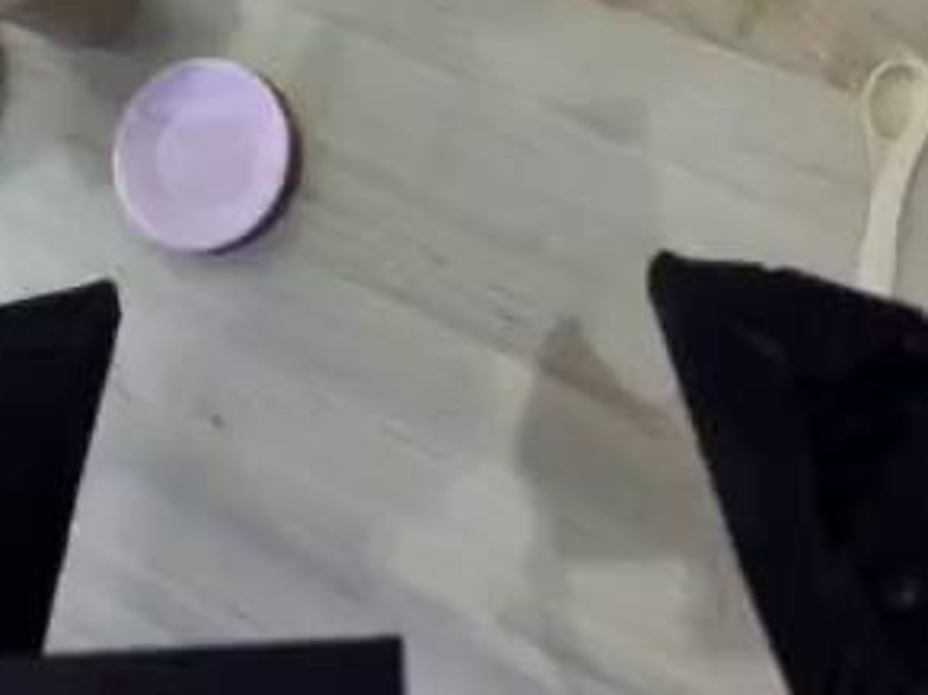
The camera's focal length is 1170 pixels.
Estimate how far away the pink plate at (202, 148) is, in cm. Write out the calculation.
Real size: about 8.0 cm
Opposite edges: (205, 58), (205, 253)
Apparent size = 253 - 58 = 195 px
Distance = focal length * real size / apparent size = 1170 * 8.0 / 195 = 48.0 cm
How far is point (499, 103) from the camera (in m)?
0.45
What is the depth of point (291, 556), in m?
0.45
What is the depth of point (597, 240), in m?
0.43
